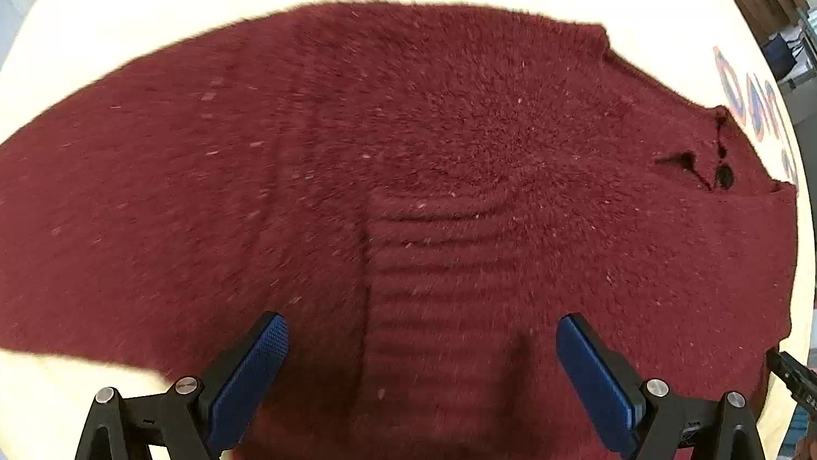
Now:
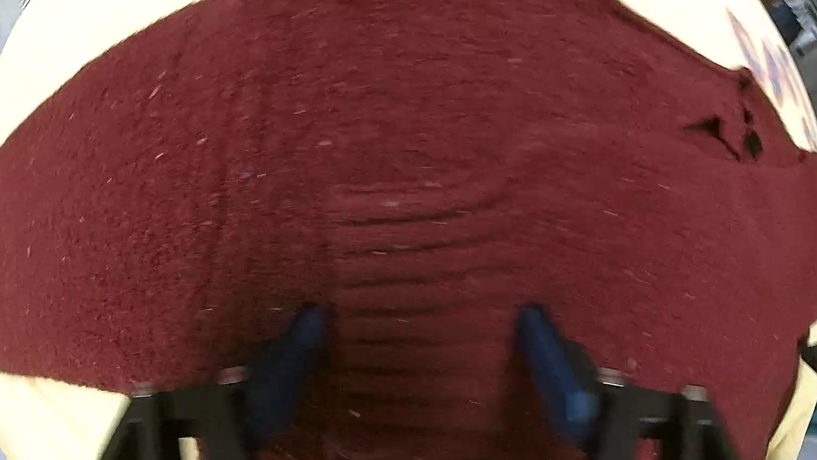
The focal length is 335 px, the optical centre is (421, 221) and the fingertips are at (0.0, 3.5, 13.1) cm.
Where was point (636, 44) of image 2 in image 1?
[622, 88]
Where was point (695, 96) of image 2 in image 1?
[671, 134]
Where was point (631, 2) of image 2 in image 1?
[621, 48]
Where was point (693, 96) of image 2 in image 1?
[669, 133]
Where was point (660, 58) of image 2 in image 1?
[642, 100]
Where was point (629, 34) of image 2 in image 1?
[616, 79]
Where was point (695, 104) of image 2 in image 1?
[670, 141]
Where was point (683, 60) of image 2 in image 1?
[663, 102]
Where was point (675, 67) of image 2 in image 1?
[655, 109]
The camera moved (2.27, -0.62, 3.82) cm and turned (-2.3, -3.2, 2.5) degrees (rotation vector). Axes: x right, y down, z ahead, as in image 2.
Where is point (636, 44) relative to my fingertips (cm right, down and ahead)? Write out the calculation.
In image 1: (622, 88)
Lens distortion: too large to triangulate
Depth by eye ≈ 13.6 cm
Right of the camera ≈ 11.8 cm
Down from the camera ≈ -9.7 cm
Offset = (right, down, depth) − fingertips = (11.8, -9.7, 13.6) − (0.0, 3.5, 13.1) = (11.8, -13.2, 0.5) cm
Is that point where the fingertips would close? no
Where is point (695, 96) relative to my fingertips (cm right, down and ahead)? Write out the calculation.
In image 1: (671, 134)
Lens distortion: too large to triangulate
Depth by eye ≈ 13.8 cm
Right of the camera ≈ 16.3 cm
Down from the camera ≈ -7.4 cm
Offset = (right, down, depth) − fingertips = (16.3, -7.4, 13.8) − (0.0, 3.5, 13.1) = (16.3, -10.9, 0.7) cm
Is that point where the fingertips would close? no
